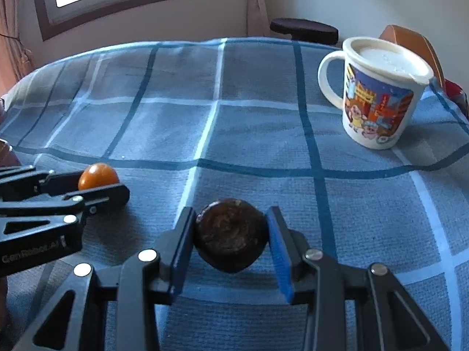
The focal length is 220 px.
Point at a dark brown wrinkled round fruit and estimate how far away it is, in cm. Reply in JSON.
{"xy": [231, 240], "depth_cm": 10.3}
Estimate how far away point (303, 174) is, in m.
0.182
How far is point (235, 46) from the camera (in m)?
0.279
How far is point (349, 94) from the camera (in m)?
0.193
